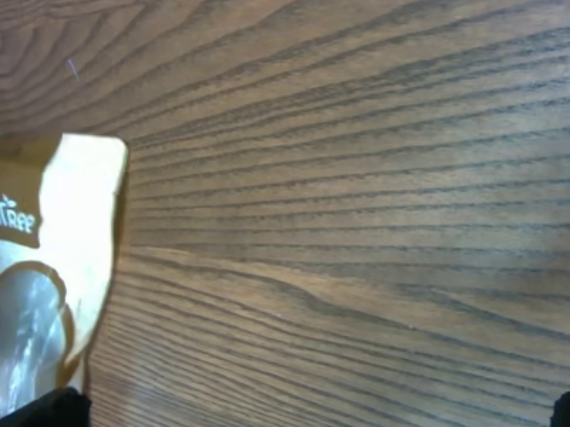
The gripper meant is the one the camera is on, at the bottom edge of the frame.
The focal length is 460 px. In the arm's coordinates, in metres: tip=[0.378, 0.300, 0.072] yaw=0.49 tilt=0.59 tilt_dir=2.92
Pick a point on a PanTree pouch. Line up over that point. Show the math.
PanTree pouch: pixel (24, 219)
Where the gripper would land: (431, 330)
Gap right in the image ≈ -0.214 m
Gap up in the image ≈ 0.038 m
Image right, in the arm's axes = (cos(yaw), sin(yaw)) = (cos(0.49), sin(0.49)) = (0.882, 0.471)
Image up, in the arm's axes = (-sin(yaw), cos(yaw)) = (-0.471, 0.882)
Move = gap right · image right + gap up · image up = -0.214 · (0.882, 0.471) + 0.038 · (-0.471, 0.882) = (-0.207, -0.067) m
Goal = tip + move = (0.378, 0.300) + (-0.207, -0.067) = (0.171, 0.233) m
Distance to move = √((-0.207)² + (-0.067)²) = 0.218 m
Lined up already (within 0.02 m)? 0.218 ≥ 0.02, so no
